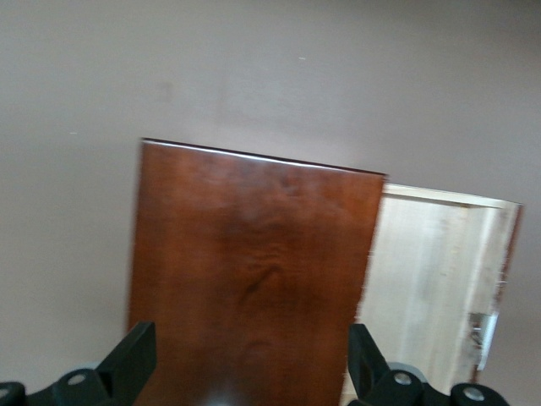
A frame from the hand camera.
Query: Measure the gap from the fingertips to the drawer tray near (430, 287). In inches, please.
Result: I estimate 14.8in.
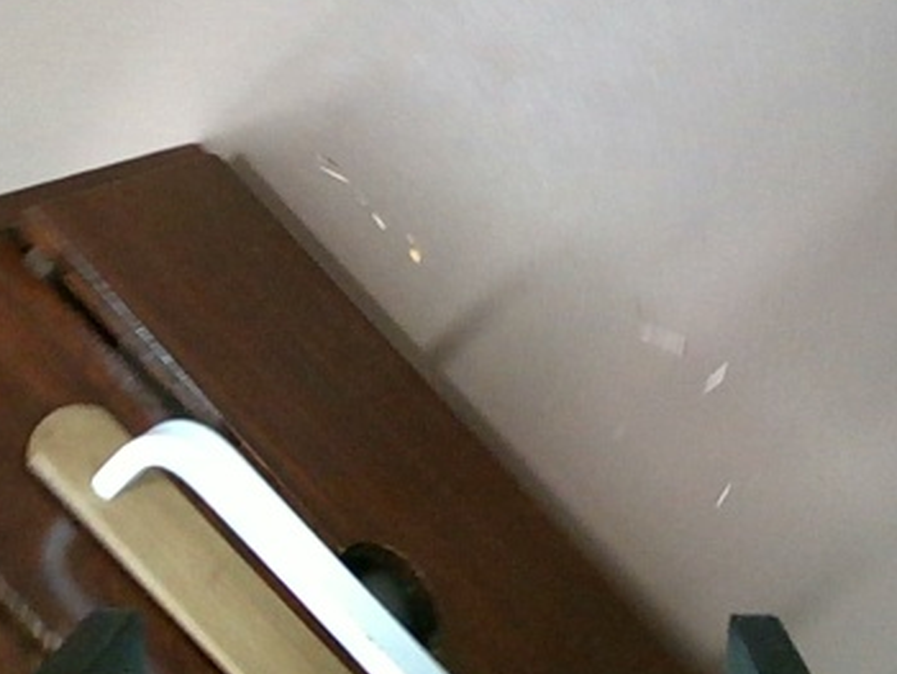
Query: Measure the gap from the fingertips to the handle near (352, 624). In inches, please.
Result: I estimate 3.6in.
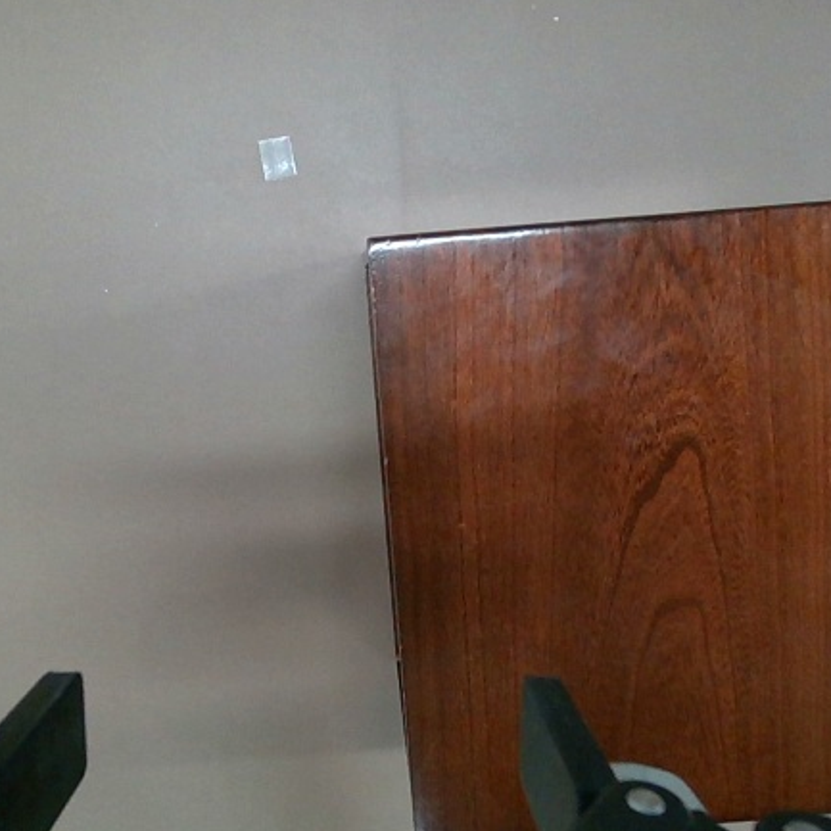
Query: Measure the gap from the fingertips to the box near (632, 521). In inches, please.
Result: I estimate 10.8in.
